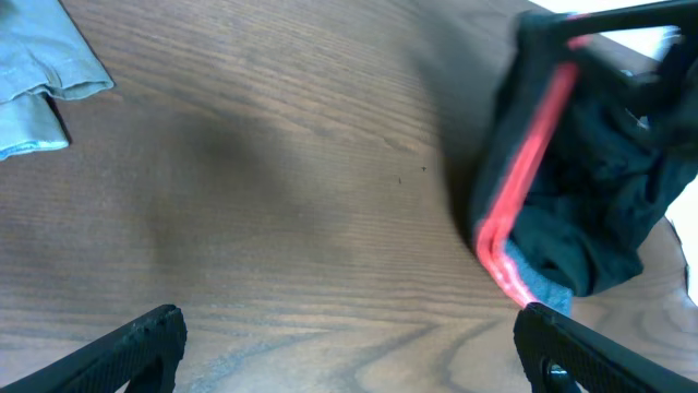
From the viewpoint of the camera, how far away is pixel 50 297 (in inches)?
8.81

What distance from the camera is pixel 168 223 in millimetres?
267

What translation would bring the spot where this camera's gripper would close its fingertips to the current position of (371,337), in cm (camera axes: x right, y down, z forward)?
(1.8, 8.8, 21.1)

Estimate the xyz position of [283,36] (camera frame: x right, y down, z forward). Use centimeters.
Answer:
(-7.2, -16.8, 36.9)

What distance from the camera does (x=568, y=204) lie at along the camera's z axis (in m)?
0.43

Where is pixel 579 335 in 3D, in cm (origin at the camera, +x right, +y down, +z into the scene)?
(4.7, 2.8, 7.2)

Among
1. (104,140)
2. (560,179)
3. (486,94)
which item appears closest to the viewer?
(104,140)

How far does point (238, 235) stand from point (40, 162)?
0.14 meters

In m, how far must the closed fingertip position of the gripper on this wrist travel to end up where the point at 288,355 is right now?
0.20

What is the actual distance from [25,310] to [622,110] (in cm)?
37.9

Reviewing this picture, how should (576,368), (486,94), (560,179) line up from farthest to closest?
(486,94), (560,179), (576,368)

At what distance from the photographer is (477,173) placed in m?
0.43

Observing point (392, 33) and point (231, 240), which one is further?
point (392, 33)

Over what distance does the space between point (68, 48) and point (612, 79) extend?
1.220ft

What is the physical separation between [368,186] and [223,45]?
0.19 meters

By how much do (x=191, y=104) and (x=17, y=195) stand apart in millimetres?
135

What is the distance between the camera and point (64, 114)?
259 millimetres

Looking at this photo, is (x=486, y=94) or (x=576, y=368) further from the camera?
(x=486, y=94)

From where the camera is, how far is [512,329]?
0.37 m

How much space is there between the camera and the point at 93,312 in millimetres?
230

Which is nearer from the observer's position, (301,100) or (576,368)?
(576,368)

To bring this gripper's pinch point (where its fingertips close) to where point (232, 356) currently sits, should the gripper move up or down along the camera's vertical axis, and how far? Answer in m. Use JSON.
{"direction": "down", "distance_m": 0.082}

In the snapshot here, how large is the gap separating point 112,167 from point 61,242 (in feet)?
0.20

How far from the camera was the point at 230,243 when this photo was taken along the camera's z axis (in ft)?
0.92

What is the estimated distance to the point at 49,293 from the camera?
22.4 centimetres

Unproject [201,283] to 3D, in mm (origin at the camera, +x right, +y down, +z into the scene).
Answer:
(-112, 64, 263)

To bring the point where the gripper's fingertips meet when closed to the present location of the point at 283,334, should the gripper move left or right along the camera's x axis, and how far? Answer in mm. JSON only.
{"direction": "left", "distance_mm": 53}
